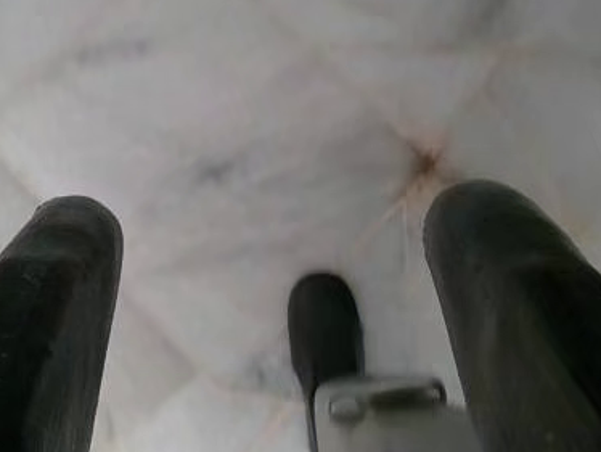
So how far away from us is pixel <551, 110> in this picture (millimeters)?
approximately 696 mm
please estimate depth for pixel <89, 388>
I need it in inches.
approximately 3.1 in
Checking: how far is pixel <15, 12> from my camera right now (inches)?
approximately 26.2 in
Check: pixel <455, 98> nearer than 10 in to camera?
nope
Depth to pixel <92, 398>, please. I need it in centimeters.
approximately 8.1 cm
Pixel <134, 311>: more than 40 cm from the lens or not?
yep
